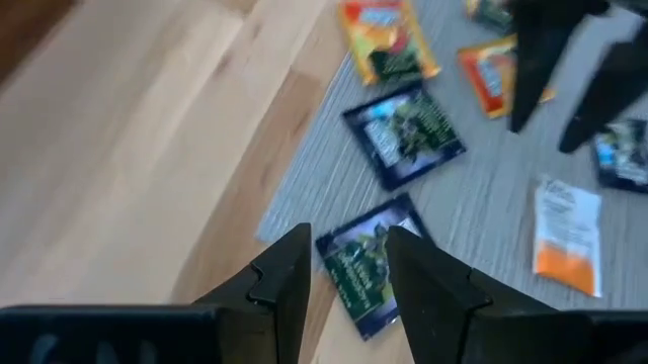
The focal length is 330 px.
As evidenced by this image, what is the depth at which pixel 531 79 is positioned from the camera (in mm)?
185

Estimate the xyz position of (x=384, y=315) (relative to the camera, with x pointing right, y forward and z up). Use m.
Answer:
(0.035, 0.198, -0.080)

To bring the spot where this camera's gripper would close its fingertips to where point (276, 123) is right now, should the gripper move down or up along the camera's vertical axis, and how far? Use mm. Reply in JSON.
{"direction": "up", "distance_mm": 59}

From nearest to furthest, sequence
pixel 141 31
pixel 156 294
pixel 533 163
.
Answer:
1. pixel 156 294
2. pixel 141 31
3. pixel 533 163

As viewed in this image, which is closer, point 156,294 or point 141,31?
point 156,294

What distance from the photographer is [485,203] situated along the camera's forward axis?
239 millimetres

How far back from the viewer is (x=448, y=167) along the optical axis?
24.0 centimetres

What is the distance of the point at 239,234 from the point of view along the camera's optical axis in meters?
0.193

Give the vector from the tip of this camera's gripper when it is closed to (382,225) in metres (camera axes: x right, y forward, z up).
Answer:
(0.026, 0.105, -0.008)

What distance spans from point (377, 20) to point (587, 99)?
0.156 meters

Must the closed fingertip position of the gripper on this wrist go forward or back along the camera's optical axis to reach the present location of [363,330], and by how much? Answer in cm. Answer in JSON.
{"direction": "forward", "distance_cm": 8.4}

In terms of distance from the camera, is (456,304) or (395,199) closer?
(456,304)

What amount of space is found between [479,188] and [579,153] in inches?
4.53

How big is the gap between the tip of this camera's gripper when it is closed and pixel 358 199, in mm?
108

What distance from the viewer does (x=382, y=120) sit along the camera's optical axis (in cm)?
23.6

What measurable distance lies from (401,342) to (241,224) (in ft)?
0.392

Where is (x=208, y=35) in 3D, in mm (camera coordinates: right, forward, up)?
(-81, 223, 102)

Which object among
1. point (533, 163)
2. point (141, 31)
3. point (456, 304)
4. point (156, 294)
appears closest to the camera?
point (456, 304)

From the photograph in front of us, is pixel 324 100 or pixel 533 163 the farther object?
pixel 533 163

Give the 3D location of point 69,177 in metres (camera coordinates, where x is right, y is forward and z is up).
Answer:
(-0.142, 0.179, 0.004)

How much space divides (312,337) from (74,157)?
0.168 meters

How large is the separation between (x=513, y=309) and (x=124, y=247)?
186mm

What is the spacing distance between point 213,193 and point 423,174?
0.142 meters

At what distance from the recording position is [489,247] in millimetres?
230

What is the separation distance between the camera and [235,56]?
0.224 metres

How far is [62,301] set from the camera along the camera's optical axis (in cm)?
16.3

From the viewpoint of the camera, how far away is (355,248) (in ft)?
0.675
